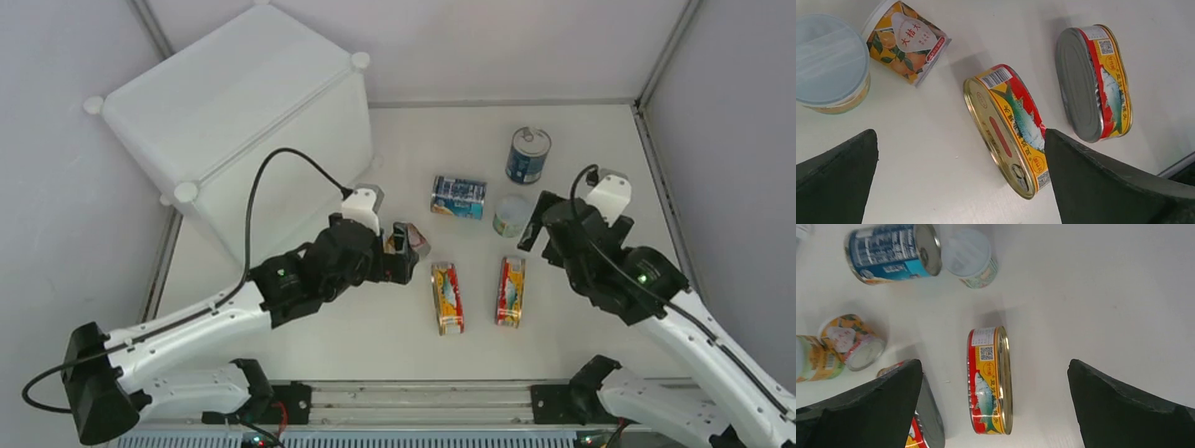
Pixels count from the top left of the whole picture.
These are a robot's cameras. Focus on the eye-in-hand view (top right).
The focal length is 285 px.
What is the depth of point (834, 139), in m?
0.293
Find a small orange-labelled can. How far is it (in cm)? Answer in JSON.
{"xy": [907, 41], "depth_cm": 26.6}
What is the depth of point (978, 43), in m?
0.357
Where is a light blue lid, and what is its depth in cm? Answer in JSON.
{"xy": [818, 63], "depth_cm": 22.0}
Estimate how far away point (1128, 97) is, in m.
0.328
